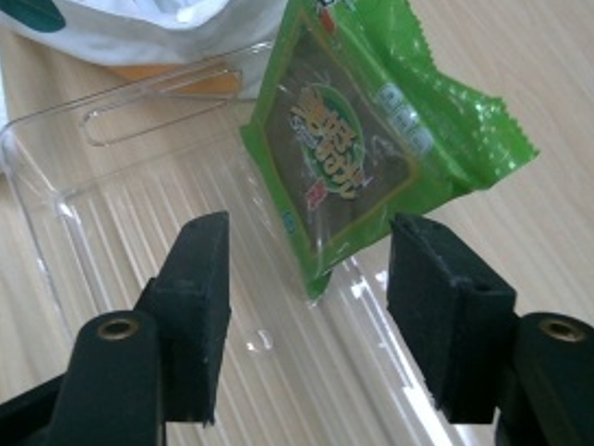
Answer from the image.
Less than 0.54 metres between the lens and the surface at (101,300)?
Yes.
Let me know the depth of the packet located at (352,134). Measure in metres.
Estimated at 0.203 metres.
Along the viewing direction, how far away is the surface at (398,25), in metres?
About 0.169 metres.
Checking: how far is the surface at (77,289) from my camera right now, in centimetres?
About 25.7 centimetres.
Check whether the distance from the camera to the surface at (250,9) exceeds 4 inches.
Yes.
